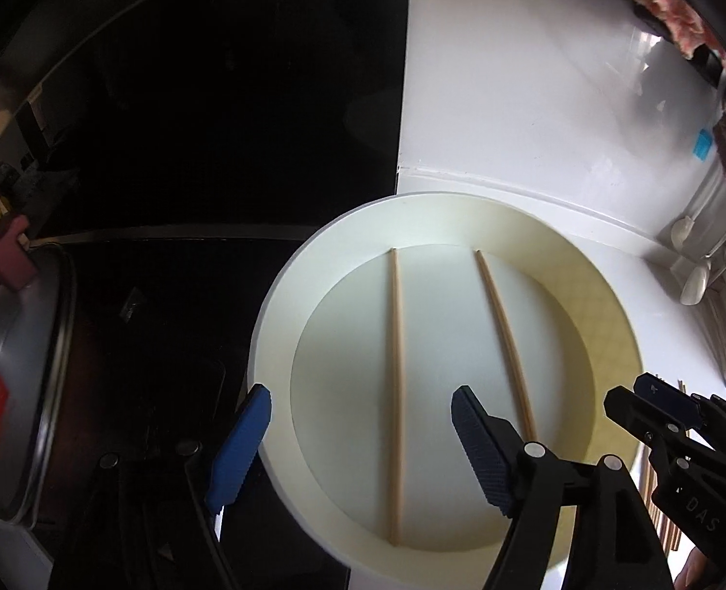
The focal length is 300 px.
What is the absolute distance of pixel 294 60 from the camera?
0.538 ft

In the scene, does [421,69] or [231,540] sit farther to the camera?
[421,69]

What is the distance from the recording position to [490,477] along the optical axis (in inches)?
2.79

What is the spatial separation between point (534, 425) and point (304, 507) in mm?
174

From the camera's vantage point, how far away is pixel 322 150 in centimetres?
23.3

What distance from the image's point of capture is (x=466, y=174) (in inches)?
12.67

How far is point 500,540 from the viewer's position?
13.7cm

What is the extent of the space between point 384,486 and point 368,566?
67 millimetres

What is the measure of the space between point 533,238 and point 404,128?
0.176 metres

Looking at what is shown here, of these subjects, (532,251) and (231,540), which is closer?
(231,540)

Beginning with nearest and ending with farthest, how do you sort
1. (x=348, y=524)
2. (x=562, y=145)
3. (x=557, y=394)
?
(x=348, y=524)
(x=557, y=394)
(x=562, y=145)

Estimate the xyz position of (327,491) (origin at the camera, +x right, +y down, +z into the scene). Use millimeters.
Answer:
(-23, 128, 163)

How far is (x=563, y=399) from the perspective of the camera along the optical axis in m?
0.195

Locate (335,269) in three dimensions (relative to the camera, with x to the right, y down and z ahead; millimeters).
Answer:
(-23, -21, 241)

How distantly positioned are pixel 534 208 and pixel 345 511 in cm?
38.2

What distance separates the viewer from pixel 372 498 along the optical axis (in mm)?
161

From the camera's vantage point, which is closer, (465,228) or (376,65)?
(376,65)

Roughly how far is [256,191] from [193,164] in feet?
0.250

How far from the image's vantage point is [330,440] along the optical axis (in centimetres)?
18.3

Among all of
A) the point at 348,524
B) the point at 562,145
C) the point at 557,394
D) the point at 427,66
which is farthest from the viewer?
the point at 562,145

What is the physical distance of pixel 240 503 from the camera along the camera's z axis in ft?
0.568

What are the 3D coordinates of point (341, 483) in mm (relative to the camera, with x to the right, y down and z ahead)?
(-14, 123, 166)

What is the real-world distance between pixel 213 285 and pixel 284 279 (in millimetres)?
143
